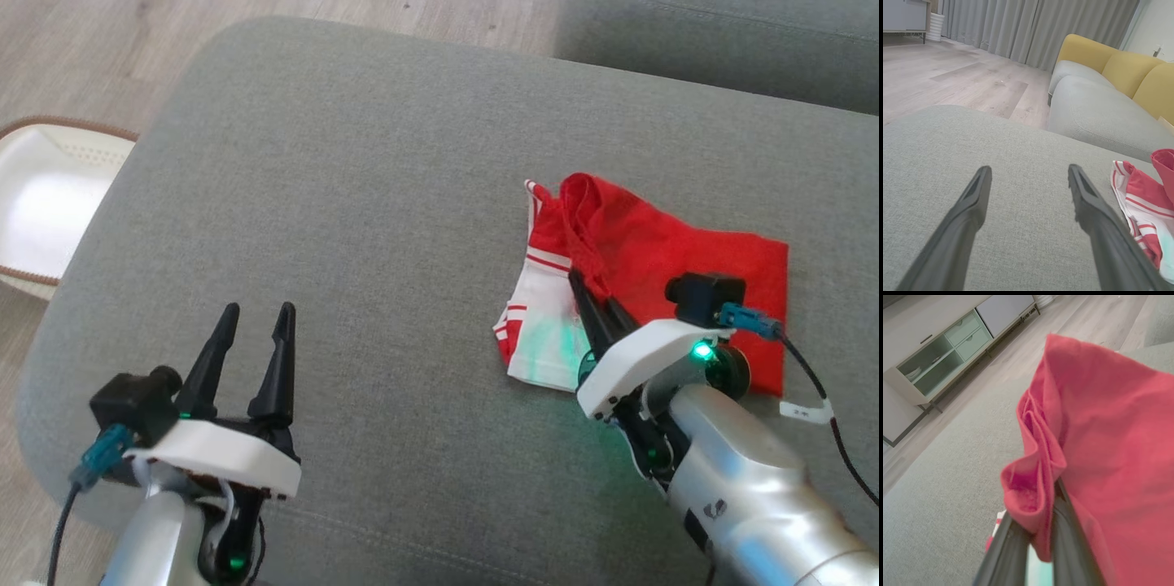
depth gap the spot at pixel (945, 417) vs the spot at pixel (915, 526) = 5.0 feet
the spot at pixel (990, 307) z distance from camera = 7.2 feet
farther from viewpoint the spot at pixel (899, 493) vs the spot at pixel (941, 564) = the spot at pixel (899, 493)
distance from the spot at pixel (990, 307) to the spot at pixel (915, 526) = 8.1 feet
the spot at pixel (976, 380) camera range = 6.8 feet
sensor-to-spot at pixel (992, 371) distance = 6.6 feet
